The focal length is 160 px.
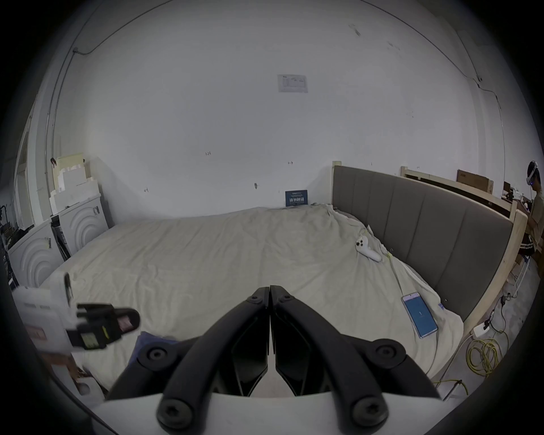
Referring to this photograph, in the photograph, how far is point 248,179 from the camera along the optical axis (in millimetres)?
1164

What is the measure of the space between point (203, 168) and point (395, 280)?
1293mm

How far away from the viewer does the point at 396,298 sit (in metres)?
0.341

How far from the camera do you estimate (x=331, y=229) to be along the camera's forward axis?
2.491 ft

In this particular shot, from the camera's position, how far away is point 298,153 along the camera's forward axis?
1129 mm

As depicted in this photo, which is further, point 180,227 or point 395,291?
point 180,227

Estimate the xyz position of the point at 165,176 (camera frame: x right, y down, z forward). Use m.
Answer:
(-0.860, -0.337, 1.081)

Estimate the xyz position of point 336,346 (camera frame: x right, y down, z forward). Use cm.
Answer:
(2.4, 4.9, 4.5)

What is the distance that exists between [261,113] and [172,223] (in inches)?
40.44

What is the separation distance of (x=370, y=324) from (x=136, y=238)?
48.79 inches

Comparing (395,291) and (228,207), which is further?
(228,207)

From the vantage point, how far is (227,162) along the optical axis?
110.6 cm

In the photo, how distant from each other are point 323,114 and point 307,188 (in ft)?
1.969

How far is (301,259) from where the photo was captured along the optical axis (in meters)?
0.579

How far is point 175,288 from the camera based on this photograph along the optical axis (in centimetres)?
45.2

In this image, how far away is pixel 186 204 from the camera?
3.871 feet

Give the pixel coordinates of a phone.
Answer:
(418,313)

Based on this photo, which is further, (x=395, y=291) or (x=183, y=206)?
(x=183, y=206)
